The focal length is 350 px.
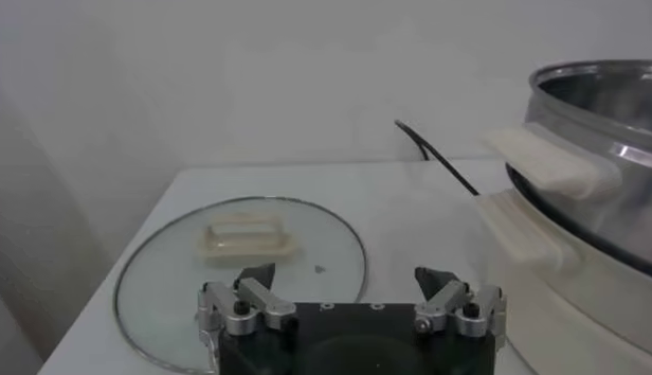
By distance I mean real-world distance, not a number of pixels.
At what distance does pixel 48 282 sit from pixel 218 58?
2.059 ft

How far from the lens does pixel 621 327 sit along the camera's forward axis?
22.0 cm

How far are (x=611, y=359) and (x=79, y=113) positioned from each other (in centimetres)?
73.8

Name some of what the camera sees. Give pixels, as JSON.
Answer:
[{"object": "glass lid", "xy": [241, 262]}]

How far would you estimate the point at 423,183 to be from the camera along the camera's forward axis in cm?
58.3

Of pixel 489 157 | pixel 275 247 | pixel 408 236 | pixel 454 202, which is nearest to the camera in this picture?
pixel 275 247

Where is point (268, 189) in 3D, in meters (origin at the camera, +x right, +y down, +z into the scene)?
(-0.094, 0.003, 0.567)

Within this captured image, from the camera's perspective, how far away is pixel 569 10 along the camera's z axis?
0.531 m

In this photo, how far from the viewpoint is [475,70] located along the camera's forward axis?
574mm

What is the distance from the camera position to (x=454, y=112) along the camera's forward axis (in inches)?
24.04

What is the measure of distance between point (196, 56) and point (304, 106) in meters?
0.186

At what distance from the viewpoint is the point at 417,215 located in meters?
0.506

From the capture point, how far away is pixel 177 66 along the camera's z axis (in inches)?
21.71

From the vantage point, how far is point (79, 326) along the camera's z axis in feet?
1.128

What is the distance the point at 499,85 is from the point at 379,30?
22.9 centimetres

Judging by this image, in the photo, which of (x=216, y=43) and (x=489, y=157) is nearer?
(x=216, y=43)

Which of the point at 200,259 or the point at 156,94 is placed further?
the point at 156,94

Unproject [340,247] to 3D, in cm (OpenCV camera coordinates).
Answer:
(1.8, 7.5, 43.9)
